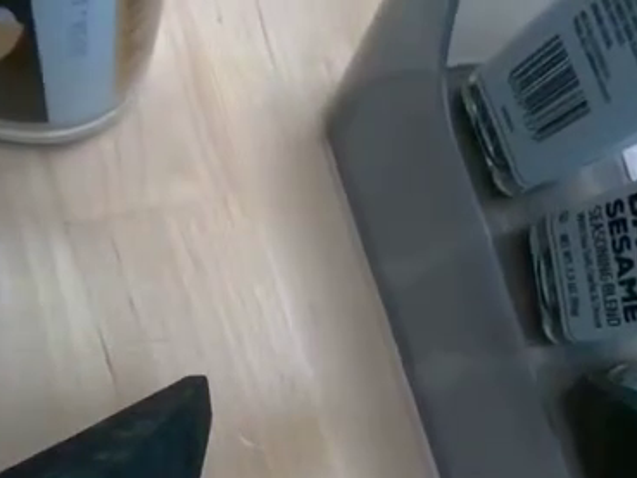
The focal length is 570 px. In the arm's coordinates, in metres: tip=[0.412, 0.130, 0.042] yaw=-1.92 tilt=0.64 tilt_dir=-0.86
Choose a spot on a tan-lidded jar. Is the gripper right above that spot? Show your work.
Tan-lidded jar: pixel (26, 68)
Where the gripper would land: (320, 409)
Gap right in the image ≈ -0.071 m
Gap up in the image ≈ 0.059 m
Image right, in the arm's axes = (cos(yaw), sin(yaw)) = (cos(-1.92), sin(-1.92)) = (-0.342, -0.940)
Image up, in the arm's axes = (-sin(yaw), cos(yaw)) = (0.940, -0.342)
Move = gap right × image right + gap up × image up = -0.071 × (-0.342, -0.940) + 0.059 × (0.940, -0.342) = (0.080, 0.047) m
Target = tip + move = (0.412, 0.130) + (0.080, 0.047) = (0.492, 0.177) m
Distance to move = √(0.080² + 0.047²) = 0.093 m
Lined up (within 0.02 m)? 0.093 ≥ 0.02, so no
